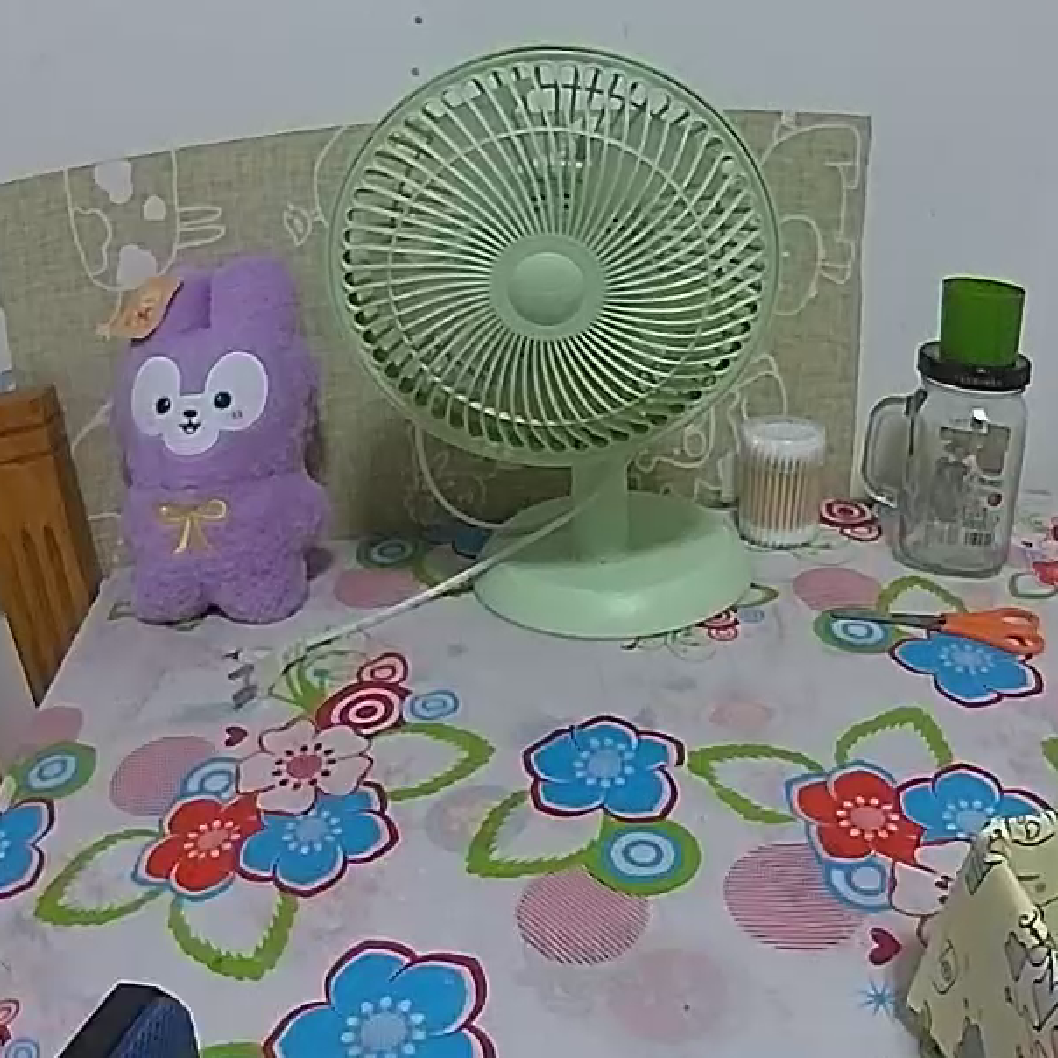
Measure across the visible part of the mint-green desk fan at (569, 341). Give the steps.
Actual span ≈ 20.2 cm
Edges: (343, 322), (743, 356)
Span in pixels = sqrt((743 - 343)^2 + (356 - 322)^2) = 401 px
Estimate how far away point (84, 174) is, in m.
0.577
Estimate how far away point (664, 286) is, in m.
0.479
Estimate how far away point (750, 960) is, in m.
0.413
